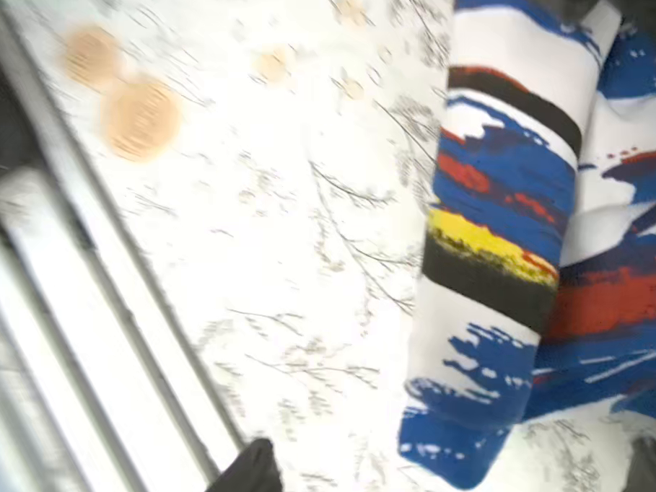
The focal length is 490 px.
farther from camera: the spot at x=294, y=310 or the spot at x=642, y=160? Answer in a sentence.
The spot at x=294, y=310 is farther.

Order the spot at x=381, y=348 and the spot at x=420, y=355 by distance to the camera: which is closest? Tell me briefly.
The spot at x=420, y=355, it seems.

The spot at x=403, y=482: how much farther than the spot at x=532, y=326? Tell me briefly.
By about 0.070 m.

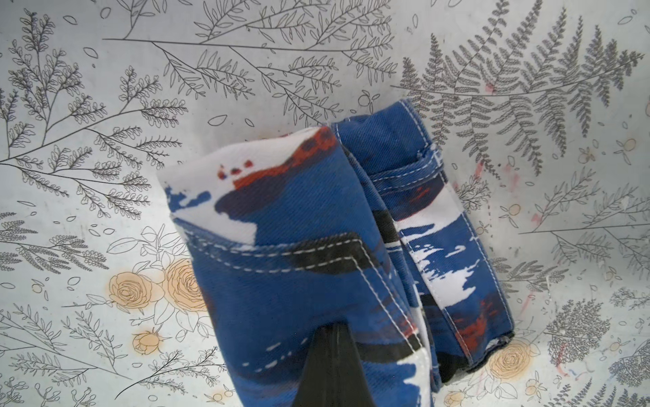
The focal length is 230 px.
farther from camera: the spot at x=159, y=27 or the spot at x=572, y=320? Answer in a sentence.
The spot at x=572, y=320 is farther.

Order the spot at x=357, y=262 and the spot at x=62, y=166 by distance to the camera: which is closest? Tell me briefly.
The spot at x=357, y=262, it seems.

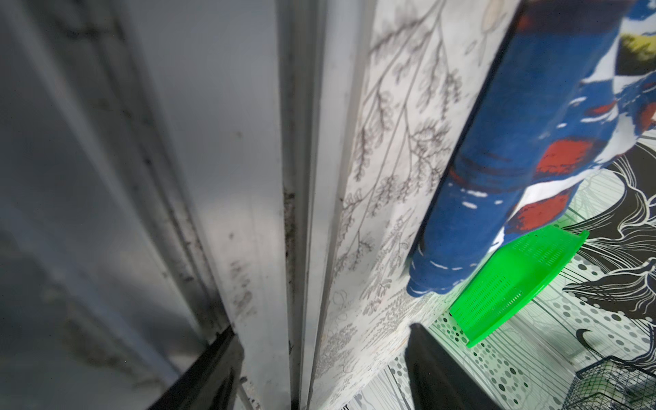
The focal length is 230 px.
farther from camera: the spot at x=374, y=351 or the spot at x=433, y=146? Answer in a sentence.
The spot at x=374, y=351 is farther.

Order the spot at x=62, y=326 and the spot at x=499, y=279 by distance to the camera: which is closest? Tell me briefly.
The spot at x=62, y=326, it seems.

